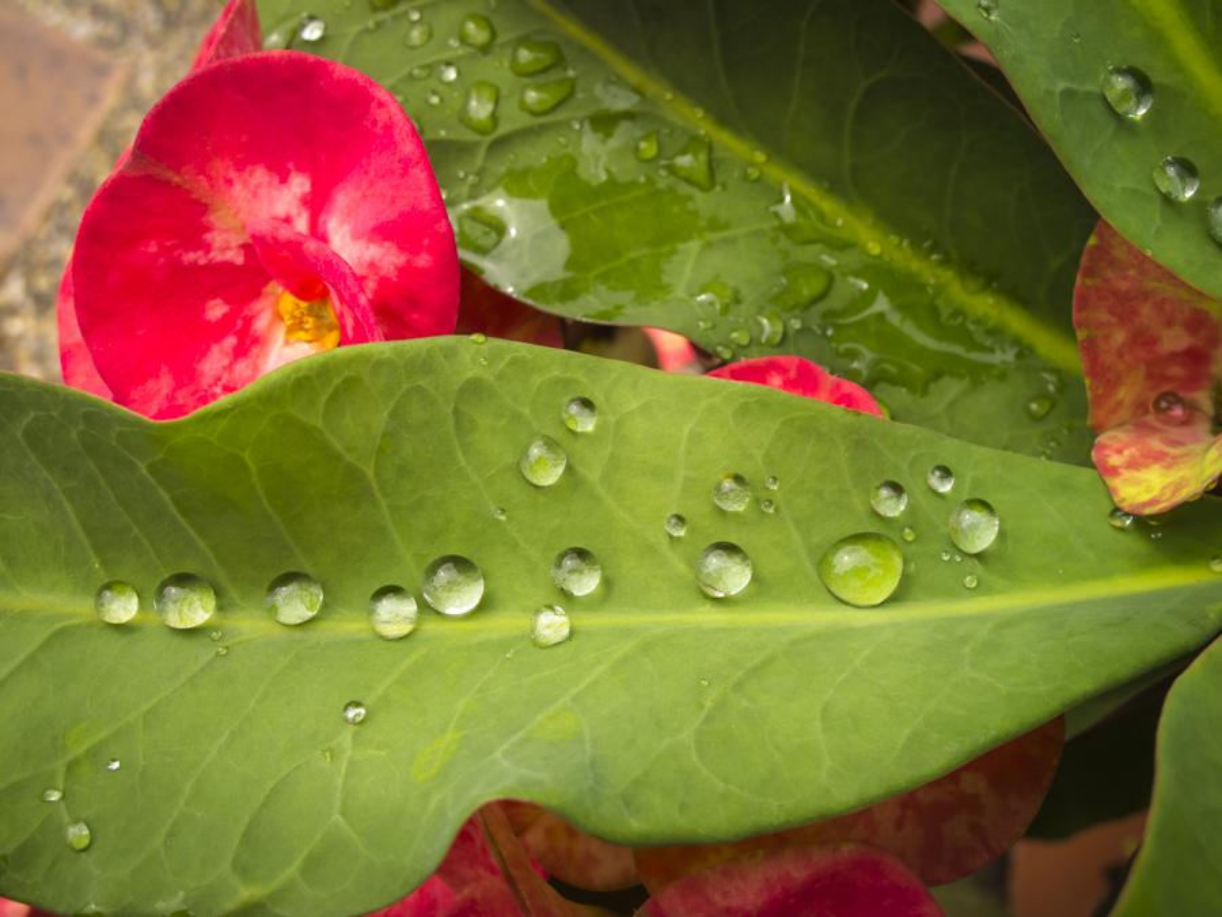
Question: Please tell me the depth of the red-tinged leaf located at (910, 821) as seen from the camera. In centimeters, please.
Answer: Looks like 13.9 centimeters.

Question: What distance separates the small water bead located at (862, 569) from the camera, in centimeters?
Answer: Looks like 12.7 centimeters.

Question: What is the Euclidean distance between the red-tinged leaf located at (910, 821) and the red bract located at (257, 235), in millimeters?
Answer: Best guess: 63 millimeters.

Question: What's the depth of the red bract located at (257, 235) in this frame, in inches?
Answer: About 5.2 inches from the camera.

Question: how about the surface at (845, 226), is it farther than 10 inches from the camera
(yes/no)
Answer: No.

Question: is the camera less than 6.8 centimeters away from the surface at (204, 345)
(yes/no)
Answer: No.

